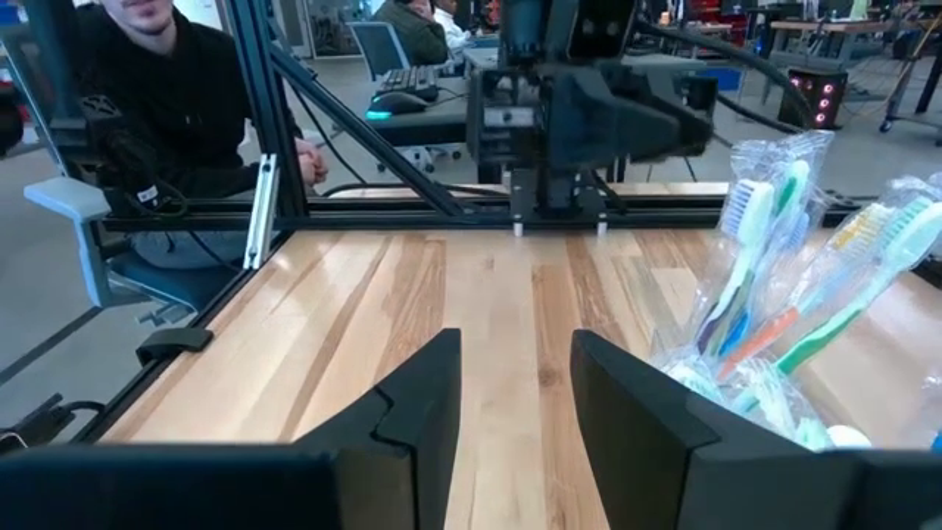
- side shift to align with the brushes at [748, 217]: 13 cm right.
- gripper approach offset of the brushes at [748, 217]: 15 cm.
